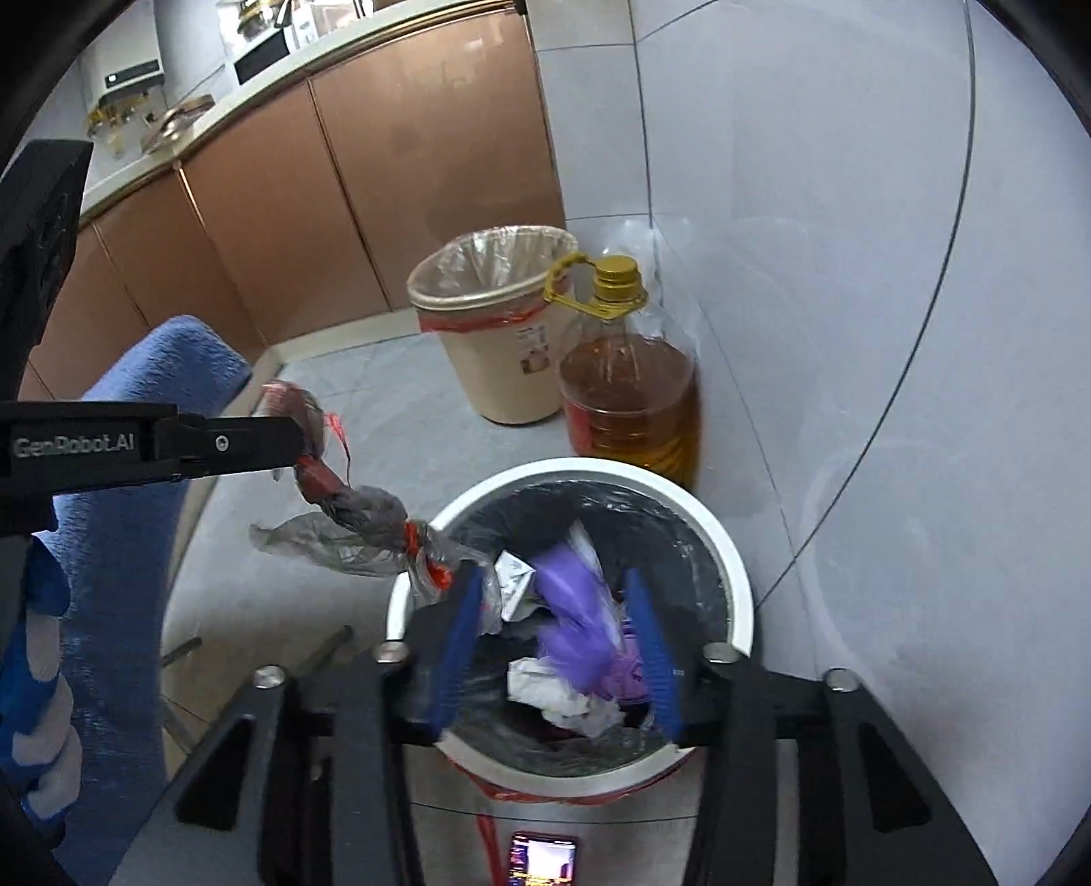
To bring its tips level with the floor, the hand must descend 40.9cm.
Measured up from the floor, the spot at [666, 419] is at 19.9cm.
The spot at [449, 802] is 0.0cm above the floor.
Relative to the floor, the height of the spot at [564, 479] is 25.9cm.
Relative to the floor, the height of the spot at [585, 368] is 23.7cm.
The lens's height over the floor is 53.1cm.
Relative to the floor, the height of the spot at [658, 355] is 24.1cm.
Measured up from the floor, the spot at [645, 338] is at 25.7cm.
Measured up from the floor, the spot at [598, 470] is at 26.7cm.
